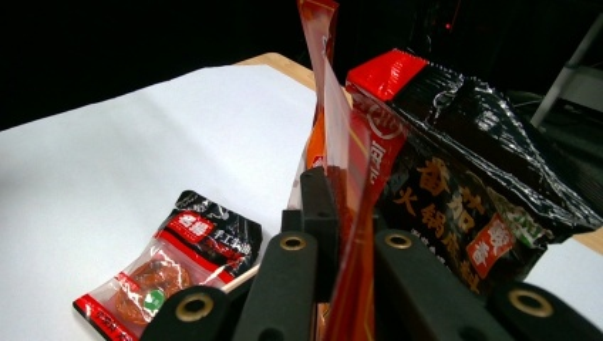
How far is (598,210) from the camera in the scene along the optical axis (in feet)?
0.320

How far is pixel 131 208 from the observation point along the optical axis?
361mm

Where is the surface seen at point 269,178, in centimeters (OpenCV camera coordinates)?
(-4.0, 1.0, 39.9)

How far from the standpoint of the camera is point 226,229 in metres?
0.328

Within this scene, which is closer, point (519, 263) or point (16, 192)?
point (519, 263)

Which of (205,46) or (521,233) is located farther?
(205,46)

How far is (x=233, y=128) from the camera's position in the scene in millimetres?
479

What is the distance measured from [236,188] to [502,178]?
0.313 meters

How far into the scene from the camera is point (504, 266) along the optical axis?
133 millimetres

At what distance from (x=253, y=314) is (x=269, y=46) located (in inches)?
68.89

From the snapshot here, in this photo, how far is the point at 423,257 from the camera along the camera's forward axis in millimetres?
65

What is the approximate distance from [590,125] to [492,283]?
6.929ft

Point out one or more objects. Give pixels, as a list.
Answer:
- film (349, 213)

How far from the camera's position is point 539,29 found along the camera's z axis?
155.1 centimetres

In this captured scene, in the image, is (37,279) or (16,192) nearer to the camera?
(37,279)

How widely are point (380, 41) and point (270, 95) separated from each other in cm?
125.0

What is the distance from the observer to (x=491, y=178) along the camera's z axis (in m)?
0.119

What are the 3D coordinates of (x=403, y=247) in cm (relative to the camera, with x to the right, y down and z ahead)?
(2.3, 1.7, 6.8)
